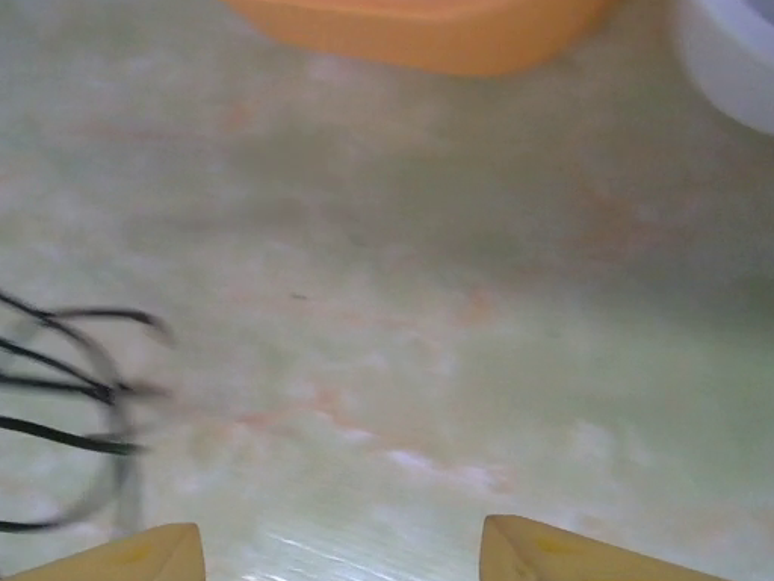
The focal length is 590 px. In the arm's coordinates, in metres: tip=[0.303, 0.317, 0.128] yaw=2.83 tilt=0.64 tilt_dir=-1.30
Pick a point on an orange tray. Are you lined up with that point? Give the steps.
Orange tray: at (472, 14)
Going straight down, the gripper lands at: (469, 452)
Gap right in the picture ≈ 0.017 m
Gap up in the picture ≈ 0.110 m
Picture right, in the arm's axes = (cos(yaw), sin(yaw)) = (cos(2.83), sin(2.83)) = (-0.952, 0.307)
Picture up, in the arm's axes = (-sin(yaw), cos(yaw)) = (-0.307, -0.952)
Move = gap right × picture right + gap up × picture up = 0.017 × (-0.952, 0.307) + 0.110 × (-0.307, -0.952) = (-0.050, -0.100) m
Goal = tip + move = (0.303, 0.317) + (-0.050, -0.100) = (0.253, 0.217) m
Distance to move = √((-0.050)² + (-0.100)²) = 0.112 m
Lined up (within 0.02 m)? 0.112 ≥ 0.02, so no
